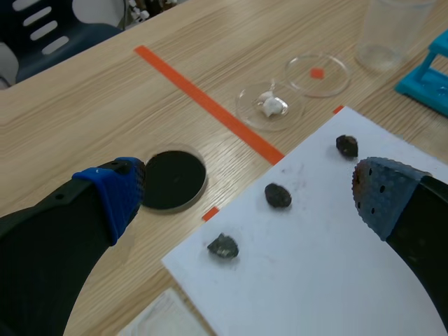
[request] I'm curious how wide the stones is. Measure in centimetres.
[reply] Maybe 3 cm.
